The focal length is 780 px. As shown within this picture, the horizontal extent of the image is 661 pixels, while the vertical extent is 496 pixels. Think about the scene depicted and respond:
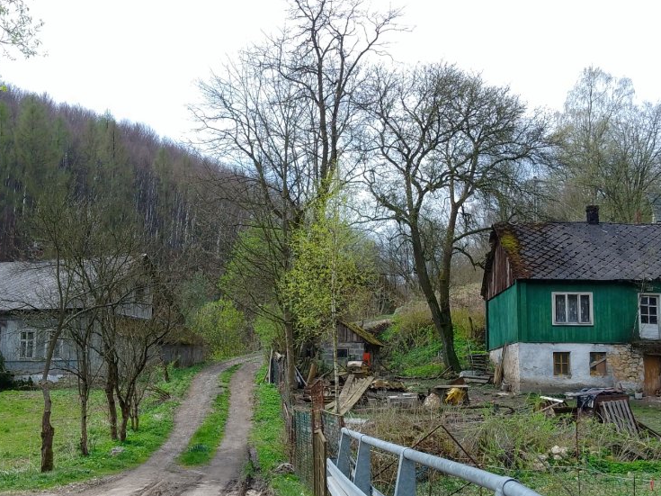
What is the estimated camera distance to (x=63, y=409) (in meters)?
32.5

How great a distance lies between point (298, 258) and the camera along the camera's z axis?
28015mm

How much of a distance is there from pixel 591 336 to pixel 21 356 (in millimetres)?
31241

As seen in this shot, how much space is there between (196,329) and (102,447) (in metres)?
25.5

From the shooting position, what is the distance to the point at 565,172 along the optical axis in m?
40.2

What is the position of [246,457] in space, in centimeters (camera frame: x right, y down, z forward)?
(-239, 598, 2200)

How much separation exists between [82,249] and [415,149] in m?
16.6

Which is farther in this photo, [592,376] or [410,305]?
[410,305]

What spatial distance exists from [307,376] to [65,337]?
14373 mm

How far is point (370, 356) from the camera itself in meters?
43.9

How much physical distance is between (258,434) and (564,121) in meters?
32.8

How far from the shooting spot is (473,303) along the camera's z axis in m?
47.8

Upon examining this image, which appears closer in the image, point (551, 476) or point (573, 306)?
point (551, 476)

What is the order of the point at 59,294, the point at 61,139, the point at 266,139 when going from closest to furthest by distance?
the point at 59,294 < the point at 266,139 < the point at 61,139

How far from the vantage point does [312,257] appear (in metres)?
26.9

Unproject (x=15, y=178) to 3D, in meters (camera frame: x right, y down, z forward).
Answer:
(-28.24, -6.16, 70.91)

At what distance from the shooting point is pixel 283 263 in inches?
1228

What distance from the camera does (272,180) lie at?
3218cm

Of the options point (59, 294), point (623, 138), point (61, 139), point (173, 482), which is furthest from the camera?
point (61, 139)

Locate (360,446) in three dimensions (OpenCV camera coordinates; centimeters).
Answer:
(25, 164, 639)

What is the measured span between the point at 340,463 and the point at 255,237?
85.6ft

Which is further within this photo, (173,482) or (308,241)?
(308,241)

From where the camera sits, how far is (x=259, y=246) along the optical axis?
33.9 metres
